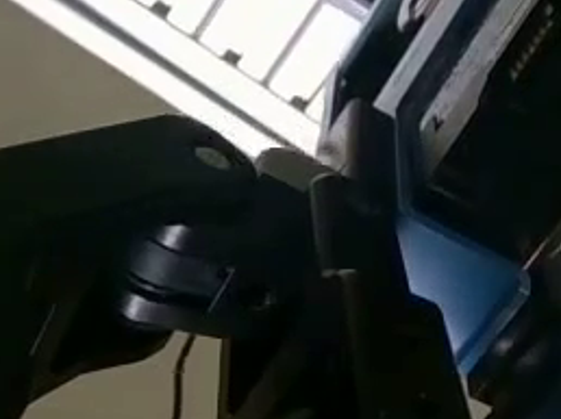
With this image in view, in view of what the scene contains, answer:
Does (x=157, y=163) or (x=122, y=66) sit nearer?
(x=157, y=163)

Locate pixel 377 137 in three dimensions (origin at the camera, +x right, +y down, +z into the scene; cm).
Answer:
(1.6, -1.2, 14.4)

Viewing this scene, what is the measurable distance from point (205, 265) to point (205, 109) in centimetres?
34.7

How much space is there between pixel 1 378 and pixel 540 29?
0.284 ft

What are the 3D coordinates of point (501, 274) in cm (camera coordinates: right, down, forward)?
(3.2, 0.9, 12.2)

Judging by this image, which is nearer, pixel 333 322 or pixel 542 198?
pixel 333 322

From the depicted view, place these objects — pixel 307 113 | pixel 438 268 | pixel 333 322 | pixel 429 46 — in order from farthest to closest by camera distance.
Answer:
pixel 307 113
pixel 429 46
pixel 438 268
pixel 333 322

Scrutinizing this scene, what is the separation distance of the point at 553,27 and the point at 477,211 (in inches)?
1.15

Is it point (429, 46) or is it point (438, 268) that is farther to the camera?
point (429, 46)

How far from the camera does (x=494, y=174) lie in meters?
0.126

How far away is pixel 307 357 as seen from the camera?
0.309 ft

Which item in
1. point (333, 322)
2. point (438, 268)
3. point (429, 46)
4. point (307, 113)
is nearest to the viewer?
point (333, 322)

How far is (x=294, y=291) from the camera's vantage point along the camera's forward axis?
0.111m

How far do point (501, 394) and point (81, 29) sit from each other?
35.6 cm

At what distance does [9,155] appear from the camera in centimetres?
9.8

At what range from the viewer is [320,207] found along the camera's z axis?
0.112 metres

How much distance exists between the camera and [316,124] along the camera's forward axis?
443 mm

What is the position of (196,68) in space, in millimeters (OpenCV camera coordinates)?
(-40, -70, 440)

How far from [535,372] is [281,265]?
42mm

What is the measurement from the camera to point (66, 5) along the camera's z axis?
17.14 inches

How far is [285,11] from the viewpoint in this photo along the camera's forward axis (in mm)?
420

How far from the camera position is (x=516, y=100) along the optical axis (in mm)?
124

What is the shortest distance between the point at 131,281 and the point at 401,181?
47mm
